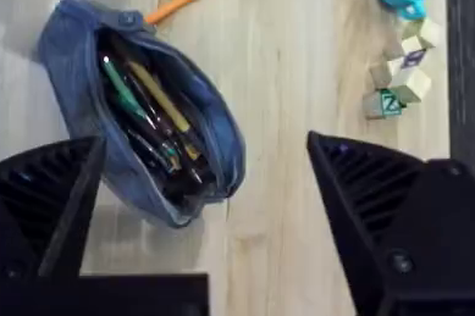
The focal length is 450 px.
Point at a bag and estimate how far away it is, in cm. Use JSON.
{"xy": [81, 17], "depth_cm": 36.7}
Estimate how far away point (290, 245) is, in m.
0.488
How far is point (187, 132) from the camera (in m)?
0.420
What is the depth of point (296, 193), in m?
0.498
